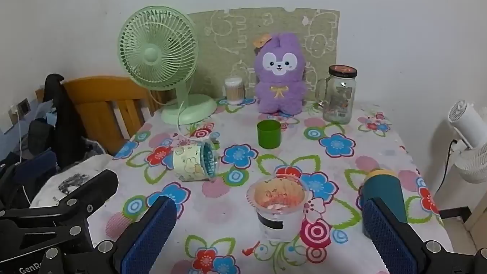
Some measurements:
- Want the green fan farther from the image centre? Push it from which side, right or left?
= right
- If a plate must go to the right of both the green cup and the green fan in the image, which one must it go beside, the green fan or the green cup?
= the green cup
